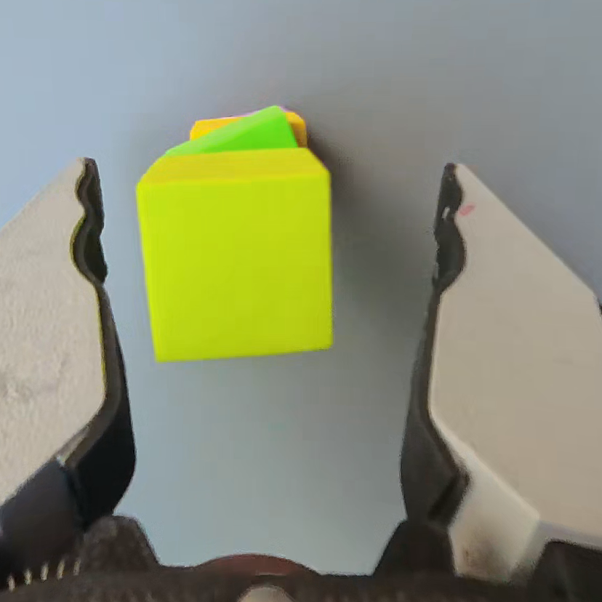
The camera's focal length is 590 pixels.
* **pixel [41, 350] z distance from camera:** 8 cm
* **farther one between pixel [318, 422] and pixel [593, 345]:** pixel [318, 422]
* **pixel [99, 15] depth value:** 15 cm
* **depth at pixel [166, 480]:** 21 cm
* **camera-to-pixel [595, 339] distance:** 9 cm
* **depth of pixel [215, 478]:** 22 cm
